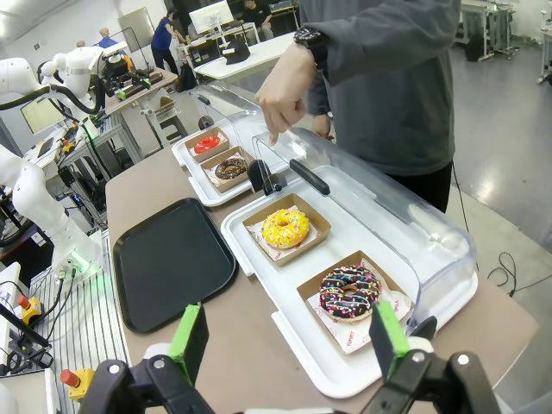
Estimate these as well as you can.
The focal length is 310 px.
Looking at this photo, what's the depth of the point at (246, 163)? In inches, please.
31.9 inches
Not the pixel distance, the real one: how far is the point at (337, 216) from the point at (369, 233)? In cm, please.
8.0 centimeters
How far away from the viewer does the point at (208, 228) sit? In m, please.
0.695 meters
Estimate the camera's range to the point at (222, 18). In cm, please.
323.6 centimeters
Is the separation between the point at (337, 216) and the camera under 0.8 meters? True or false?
True
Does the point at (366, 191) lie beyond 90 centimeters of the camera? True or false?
False
